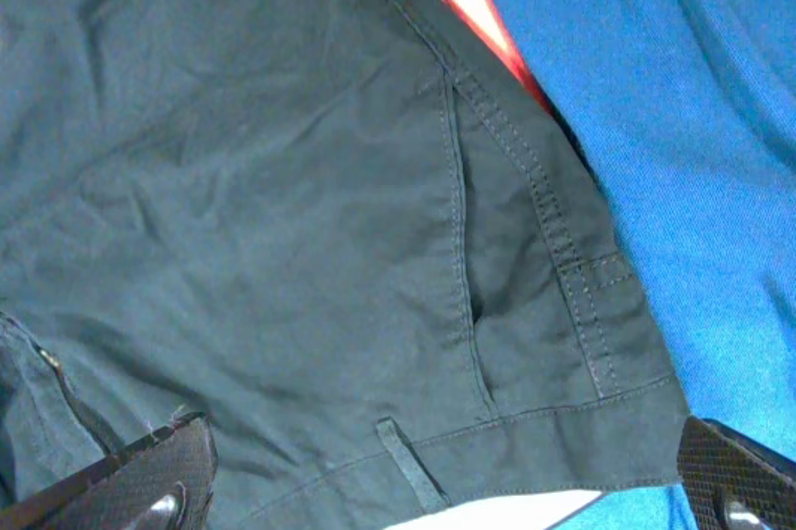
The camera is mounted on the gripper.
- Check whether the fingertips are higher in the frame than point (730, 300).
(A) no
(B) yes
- (A)
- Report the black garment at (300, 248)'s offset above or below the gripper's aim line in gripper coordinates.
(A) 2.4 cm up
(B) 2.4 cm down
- (B)
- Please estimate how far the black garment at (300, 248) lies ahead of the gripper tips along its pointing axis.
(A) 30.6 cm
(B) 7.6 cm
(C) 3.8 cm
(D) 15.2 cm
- (D)
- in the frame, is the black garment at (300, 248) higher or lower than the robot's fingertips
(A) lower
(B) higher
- (B)
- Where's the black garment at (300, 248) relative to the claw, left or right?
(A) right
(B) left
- (B)
